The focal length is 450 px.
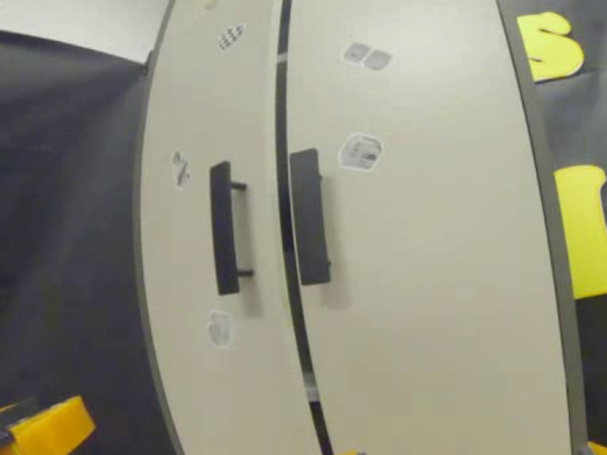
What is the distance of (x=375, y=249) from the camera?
16.25 inches

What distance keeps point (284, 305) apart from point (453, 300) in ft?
0.565

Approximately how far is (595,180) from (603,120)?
0.159 m

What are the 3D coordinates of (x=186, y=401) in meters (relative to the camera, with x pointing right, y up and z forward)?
(-0.164, -0.234, 0.506)

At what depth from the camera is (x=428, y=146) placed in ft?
1.327

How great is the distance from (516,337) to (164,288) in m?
0.419

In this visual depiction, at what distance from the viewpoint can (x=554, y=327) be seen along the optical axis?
32.7 centimetres

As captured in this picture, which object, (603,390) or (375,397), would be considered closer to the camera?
(375,397)

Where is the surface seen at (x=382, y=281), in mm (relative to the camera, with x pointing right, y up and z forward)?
(74, -57, 405)

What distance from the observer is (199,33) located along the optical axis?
60.5 cm

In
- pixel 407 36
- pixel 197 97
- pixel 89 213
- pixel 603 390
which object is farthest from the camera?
pixel 89 213

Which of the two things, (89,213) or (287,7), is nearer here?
(287,7)

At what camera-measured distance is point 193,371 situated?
1.647ft

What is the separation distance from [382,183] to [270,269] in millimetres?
151

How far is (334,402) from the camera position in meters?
0.410

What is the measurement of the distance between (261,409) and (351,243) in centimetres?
22.9

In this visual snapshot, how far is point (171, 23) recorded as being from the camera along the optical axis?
647 mm

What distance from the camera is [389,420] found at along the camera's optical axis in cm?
38.2

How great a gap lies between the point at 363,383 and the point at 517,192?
0.255 meters

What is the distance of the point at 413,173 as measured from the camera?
40.7cm

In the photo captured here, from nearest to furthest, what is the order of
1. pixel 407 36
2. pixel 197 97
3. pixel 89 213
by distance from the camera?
pixel 407 36, pixel 197 97, pixel 89 213

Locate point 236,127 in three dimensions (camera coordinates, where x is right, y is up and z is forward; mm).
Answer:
(-86, 135, 517)

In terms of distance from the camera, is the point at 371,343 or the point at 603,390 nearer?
the point at 371,343
